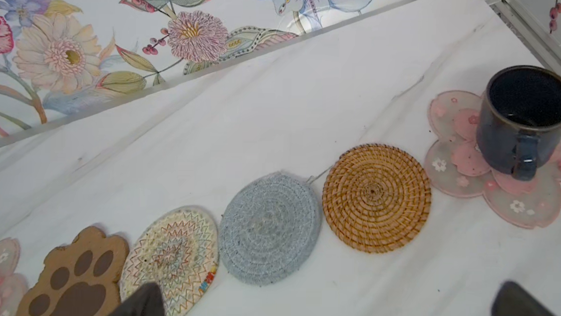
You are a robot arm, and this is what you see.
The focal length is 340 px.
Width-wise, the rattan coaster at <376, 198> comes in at 4.1 inches.
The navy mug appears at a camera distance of 12.0 inches.
